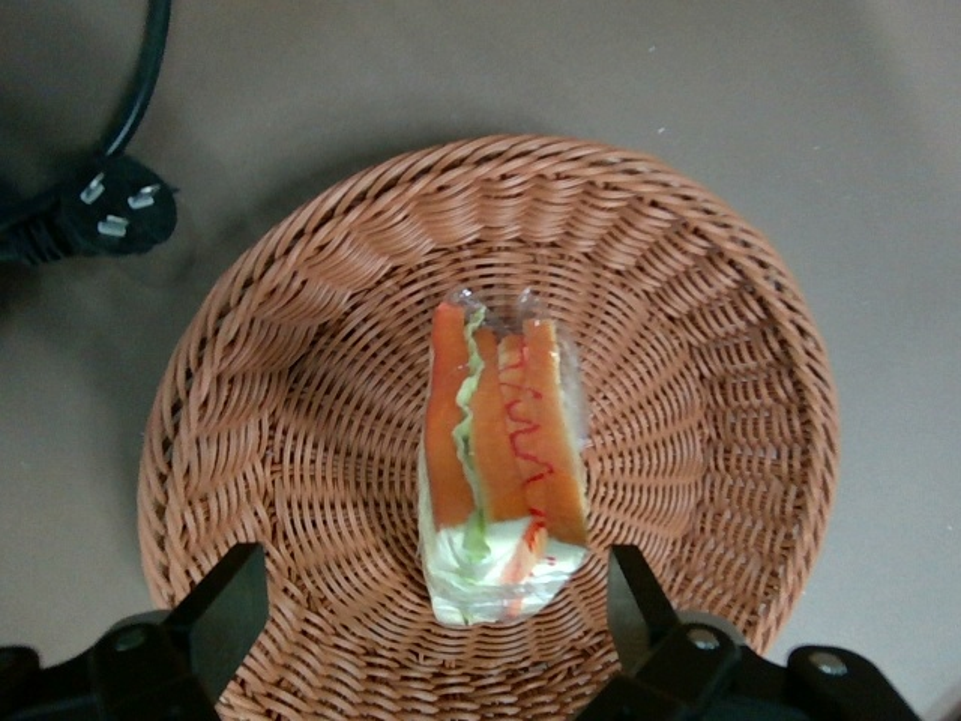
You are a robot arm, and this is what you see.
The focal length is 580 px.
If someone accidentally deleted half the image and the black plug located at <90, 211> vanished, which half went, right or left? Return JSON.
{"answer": "left"}

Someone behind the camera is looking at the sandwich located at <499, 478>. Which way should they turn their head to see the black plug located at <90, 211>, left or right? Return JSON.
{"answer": "left"}

